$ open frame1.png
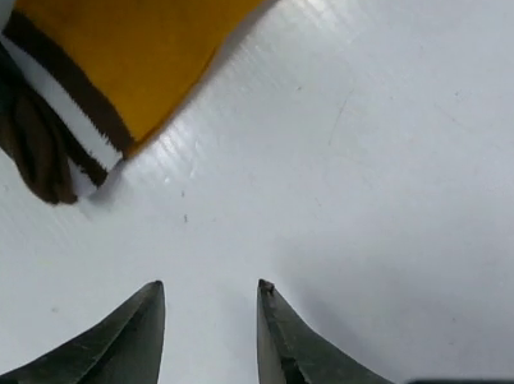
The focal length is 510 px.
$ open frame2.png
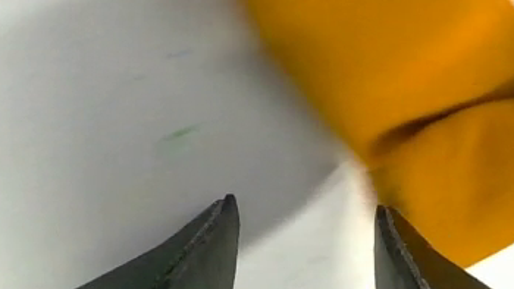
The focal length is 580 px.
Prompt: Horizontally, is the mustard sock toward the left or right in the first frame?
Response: left

